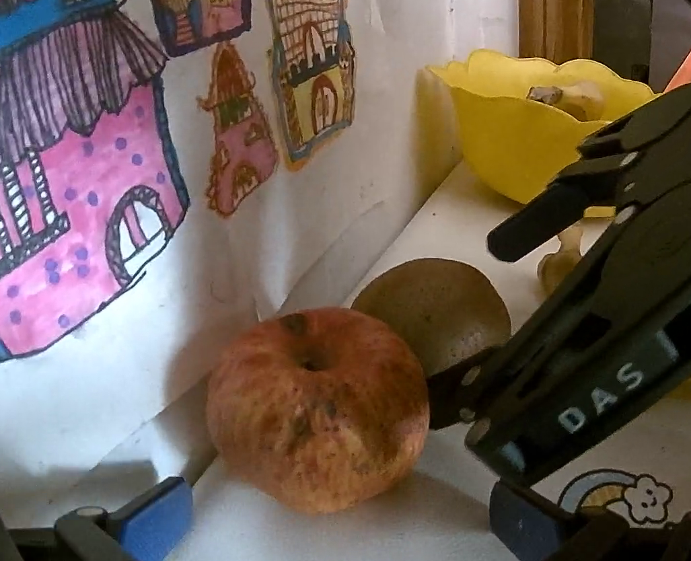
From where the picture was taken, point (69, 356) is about 10.8 centimeters away.
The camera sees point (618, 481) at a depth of 15.2 centimeters.
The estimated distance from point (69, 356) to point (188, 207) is 5.8 centimeters.
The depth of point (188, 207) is 14.4 centimeters.
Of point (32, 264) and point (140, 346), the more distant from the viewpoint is point (140, 346).
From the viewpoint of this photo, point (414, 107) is 37.0 centimeters away.
